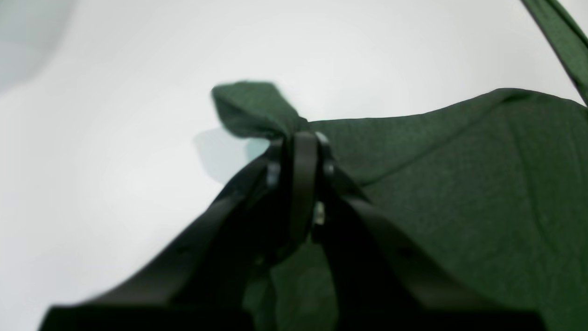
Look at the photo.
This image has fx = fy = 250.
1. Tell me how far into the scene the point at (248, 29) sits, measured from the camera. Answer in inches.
7.8 in
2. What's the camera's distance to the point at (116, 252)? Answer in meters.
0.134 m
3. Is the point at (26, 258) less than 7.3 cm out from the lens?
no
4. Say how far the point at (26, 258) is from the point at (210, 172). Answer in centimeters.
9.7 cm
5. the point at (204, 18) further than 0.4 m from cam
no
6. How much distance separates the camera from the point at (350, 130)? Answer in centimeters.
16.9 cm
